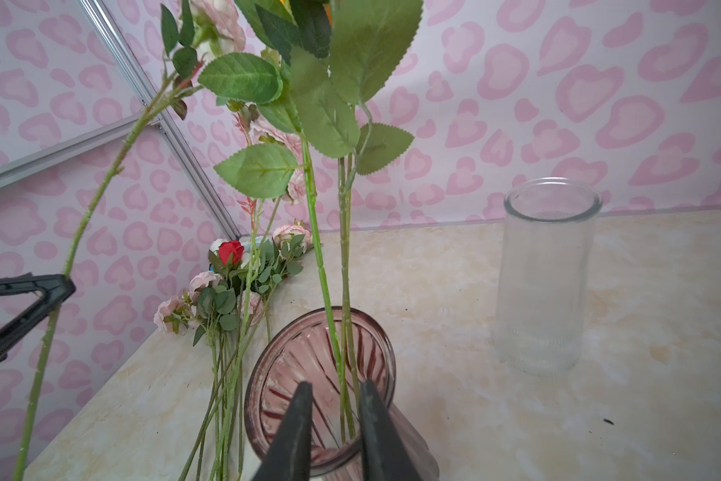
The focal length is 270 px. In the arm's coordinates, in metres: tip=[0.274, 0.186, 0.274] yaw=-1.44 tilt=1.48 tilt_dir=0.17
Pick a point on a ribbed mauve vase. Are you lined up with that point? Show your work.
Ribbed mauve vase: at (297, 358)
Going straight down, the gripper lands: below the image
Error right in the image ≈ -0.051 m
Error up in the image ≈ 0.070 m
Image right, in the arm's axes = (cos(yaw), sin(yaw)) = (cos(-1.44), sin(-1.44)) = (0.130, -0.991)
Image up, in the arm's axes = (-sin(yaw), cos(yaw)) = (0.991, 0.130)
Move = error right · image right + error up · image up = -0.051 · (0.130, -0.991) + 0.070 · (0.991, 0.130) = (0.063, 0.060) m
Target = tip + move = (0.274, 0.186) + (0.063, 0.060) = (0.337, 0.246) m
Length of the move = √(0.063² + 0.060²) = 0.087 m
Lined up (within 0.02 m)? 0.087 ≥ 0.02, so no
